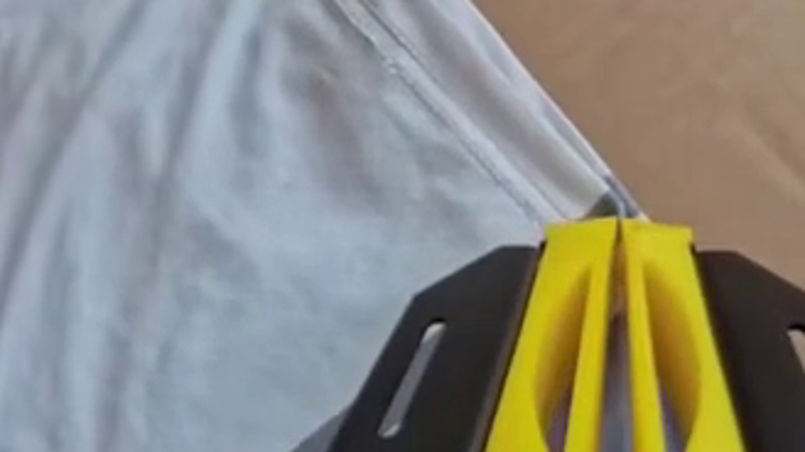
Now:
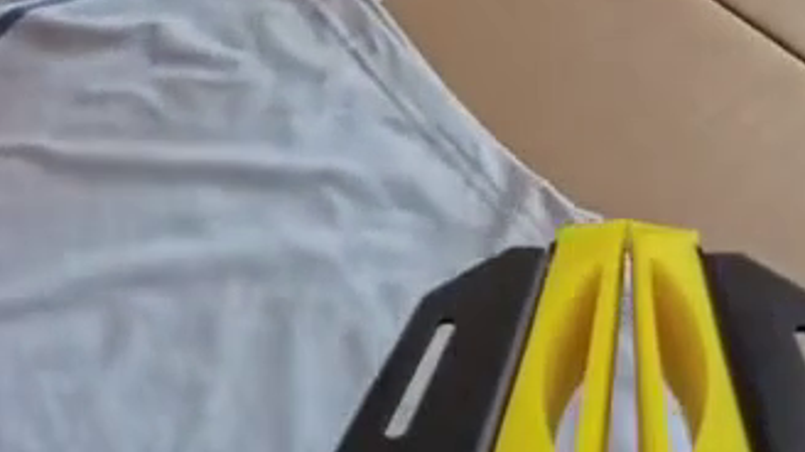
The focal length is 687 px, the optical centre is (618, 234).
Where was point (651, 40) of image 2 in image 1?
out of view
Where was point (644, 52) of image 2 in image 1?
out of view
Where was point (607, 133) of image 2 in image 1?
out of view
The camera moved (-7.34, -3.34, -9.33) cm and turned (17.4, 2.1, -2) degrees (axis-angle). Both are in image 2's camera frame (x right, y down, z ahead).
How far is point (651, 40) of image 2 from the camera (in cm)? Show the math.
Same point in image 1: out of view, so can't triangulate
Depth by eye ≈ 50.6 cm
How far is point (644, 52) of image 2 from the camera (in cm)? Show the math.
Same point in image 1: out of view, so can't triangulate
Depth by eye ≈ 49.8 cm
